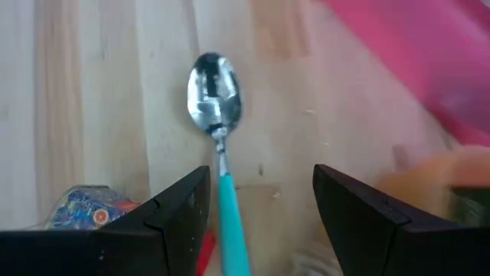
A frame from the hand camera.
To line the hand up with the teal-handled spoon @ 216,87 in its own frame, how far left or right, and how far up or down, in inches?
The gripper should go 1.2 in left and 1.1 in up.
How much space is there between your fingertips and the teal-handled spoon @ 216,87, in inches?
approx 3.3 in
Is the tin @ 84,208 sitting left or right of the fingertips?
The tin @ 84,208? left.
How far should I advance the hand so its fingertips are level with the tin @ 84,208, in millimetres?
Roughly 11 mm.
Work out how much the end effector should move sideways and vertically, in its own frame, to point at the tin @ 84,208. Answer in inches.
Aligning the claw with the tin @ 84,208 in the gripper's own frame takes 3.7 in left and 0.9 in down.
